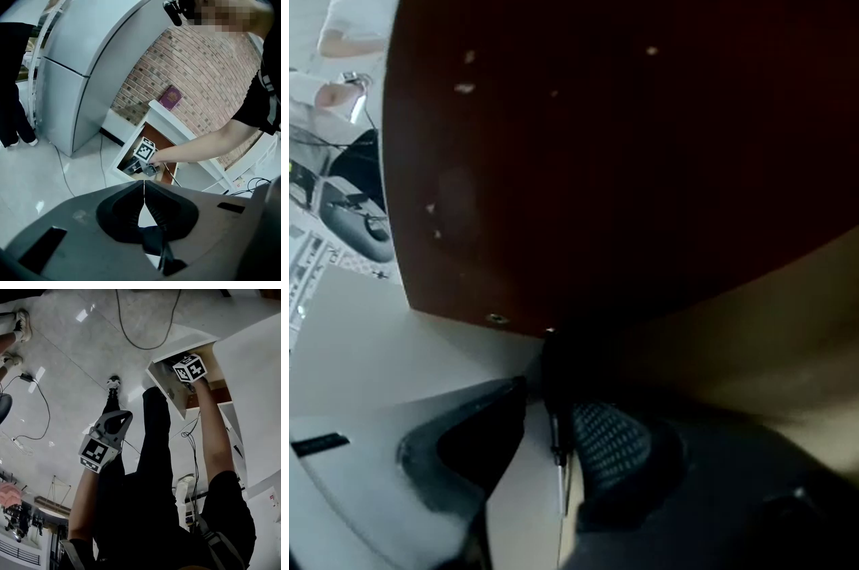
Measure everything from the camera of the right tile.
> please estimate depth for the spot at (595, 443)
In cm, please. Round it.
roughly 8 centimeters
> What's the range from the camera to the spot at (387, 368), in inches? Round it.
roughly 3 inches
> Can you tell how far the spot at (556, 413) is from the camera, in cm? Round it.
roughly 11 centimeters
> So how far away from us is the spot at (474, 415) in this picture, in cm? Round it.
roughly 7 centimeters
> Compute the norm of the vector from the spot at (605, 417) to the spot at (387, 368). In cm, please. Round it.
roughly 10 centimeters
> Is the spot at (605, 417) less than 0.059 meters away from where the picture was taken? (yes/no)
no
